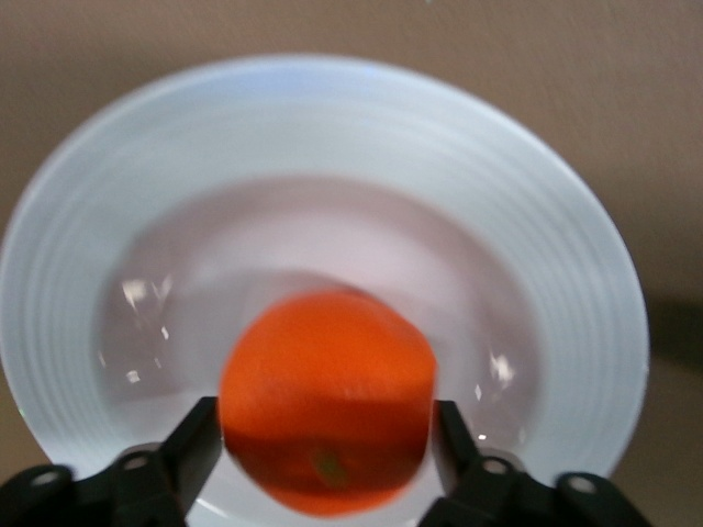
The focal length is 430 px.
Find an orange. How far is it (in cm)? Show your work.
Position in the image: (327, 400)
Edges: (221, 383), (432, 421)
Apparent size = sqrt((432 - 221)^2 + (421 - 383)^2) = 214 px
Real size ≈ 7.1 cm
Depth = focal length * real size / apparent size = 430 * 7.1 / 214 = 14.3 cm
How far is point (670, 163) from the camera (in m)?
0.137
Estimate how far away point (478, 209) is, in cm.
12.7
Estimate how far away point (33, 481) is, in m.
0.098
